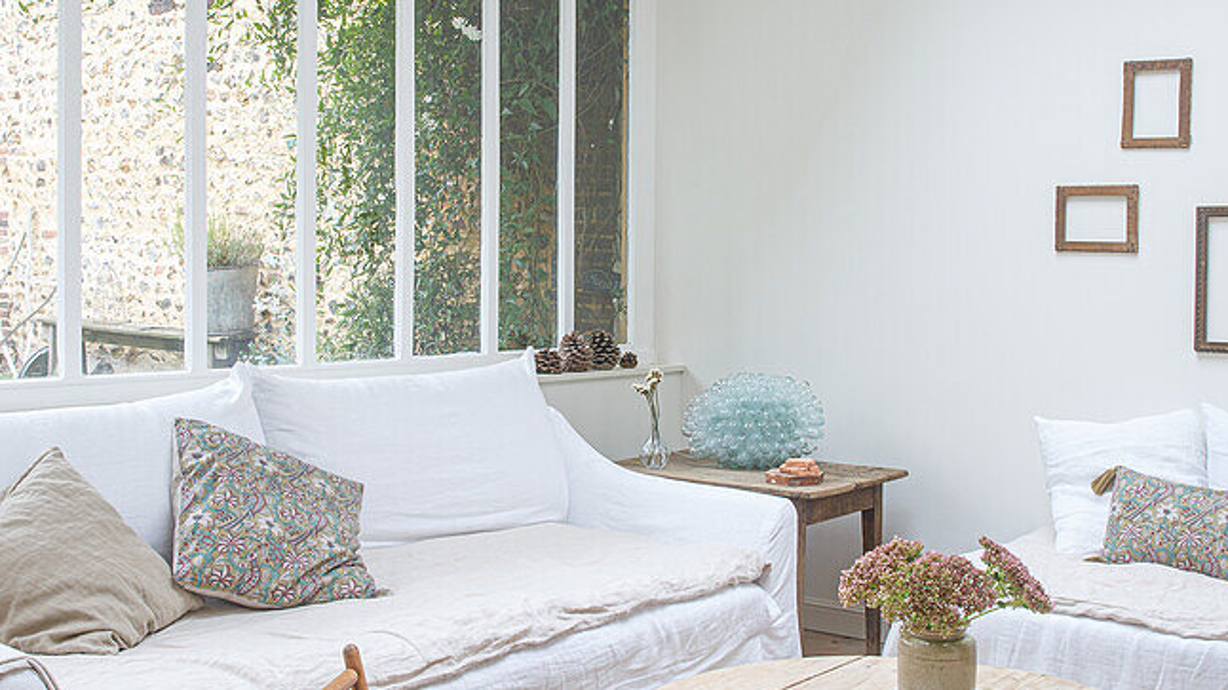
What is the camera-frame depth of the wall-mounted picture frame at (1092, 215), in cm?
412.1
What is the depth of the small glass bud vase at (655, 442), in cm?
468.8
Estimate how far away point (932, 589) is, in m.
2.229
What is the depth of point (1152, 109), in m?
3.998
